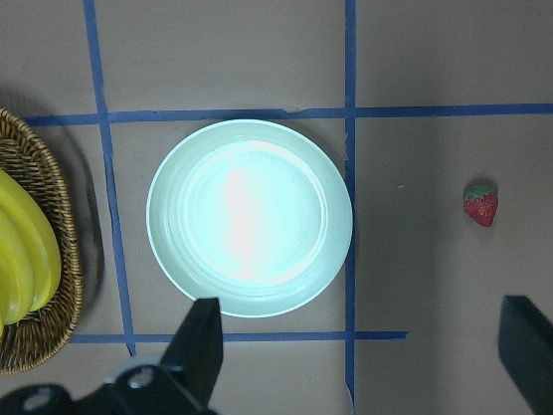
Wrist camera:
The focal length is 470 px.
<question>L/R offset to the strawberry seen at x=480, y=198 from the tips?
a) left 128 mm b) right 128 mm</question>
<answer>b</answer>
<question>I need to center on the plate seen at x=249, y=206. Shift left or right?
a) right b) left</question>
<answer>b</answer>
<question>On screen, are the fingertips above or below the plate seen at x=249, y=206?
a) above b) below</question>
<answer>b</answer>
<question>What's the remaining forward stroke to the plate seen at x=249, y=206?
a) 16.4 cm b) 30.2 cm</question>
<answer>b</answer>
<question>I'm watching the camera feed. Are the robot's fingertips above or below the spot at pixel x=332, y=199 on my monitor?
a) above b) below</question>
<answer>b</answer>
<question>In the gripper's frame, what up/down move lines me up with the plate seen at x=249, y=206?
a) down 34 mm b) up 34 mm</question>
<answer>a</answer>
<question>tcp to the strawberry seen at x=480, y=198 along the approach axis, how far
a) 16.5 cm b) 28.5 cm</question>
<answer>b</answer>
